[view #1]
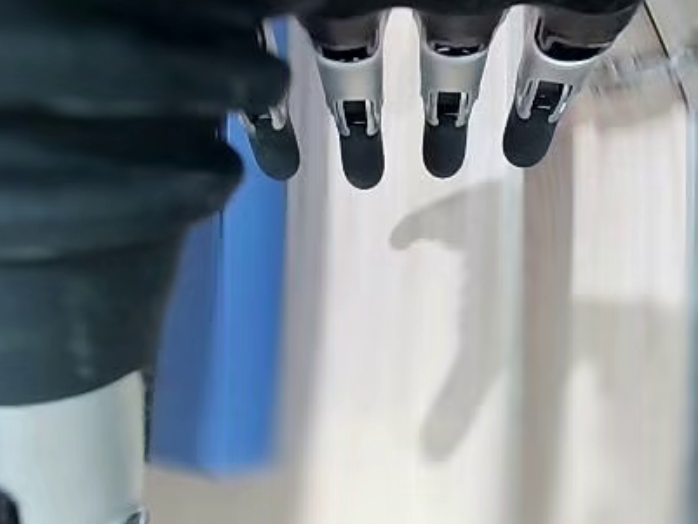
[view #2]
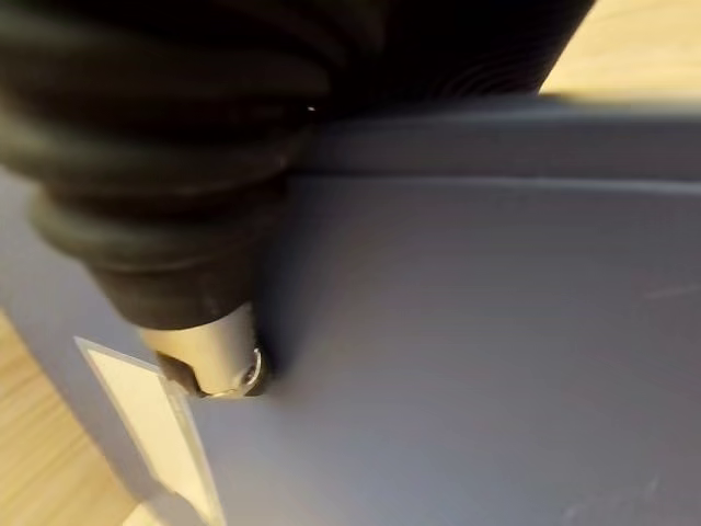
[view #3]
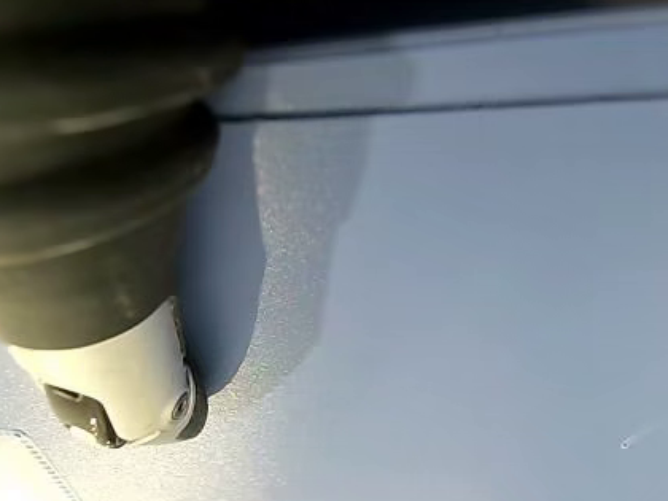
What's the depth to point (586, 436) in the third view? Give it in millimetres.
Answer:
114 millimetres
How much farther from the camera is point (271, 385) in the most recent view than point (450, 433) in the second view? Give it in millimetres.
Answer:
31 millimetres
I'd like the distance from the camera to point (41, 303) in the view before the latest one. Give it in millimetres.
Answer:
165 millimetres
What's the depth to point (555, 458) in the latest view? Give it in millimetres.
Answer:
119 millimetres
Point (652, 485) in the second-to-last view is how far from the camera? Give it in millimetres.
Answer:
66 millimetres
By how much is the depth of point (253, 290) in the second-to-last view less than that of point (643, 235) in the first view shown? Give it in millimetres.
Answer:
454 millimetres
